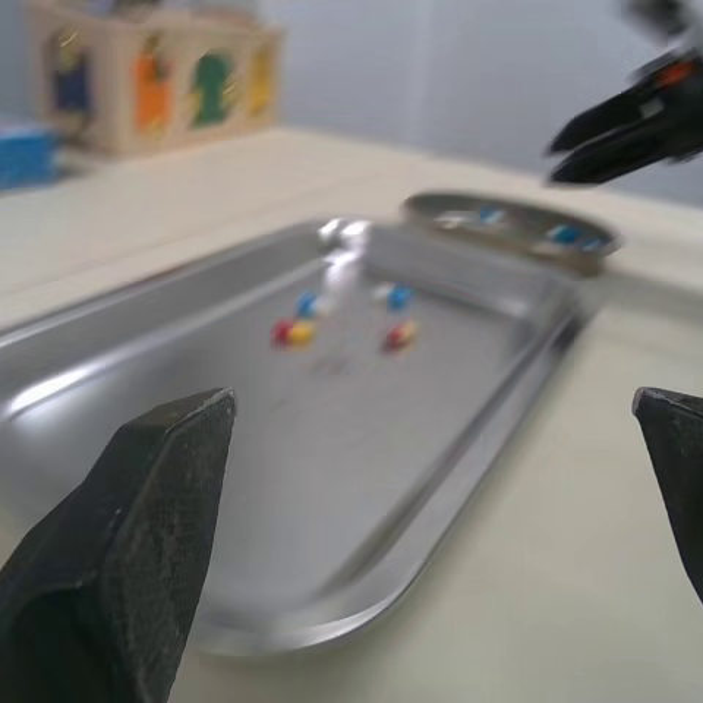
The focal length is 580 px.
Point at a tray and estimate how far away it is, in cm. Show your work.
Pixel: (489, 220)
Edge pixels: (411, 196), (609, 254)
Size in the image = √((609 - 411)² + (254 - 196)²) = 206 px
True size ≈ 17.2 cm
Depth = focal length × true size / size in the image = 580 × 17.2 / 206 = 48.4 cm
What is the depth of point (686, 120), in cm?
35.2
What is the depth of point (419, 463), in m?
0.235
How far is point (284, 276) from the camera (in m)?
0.376
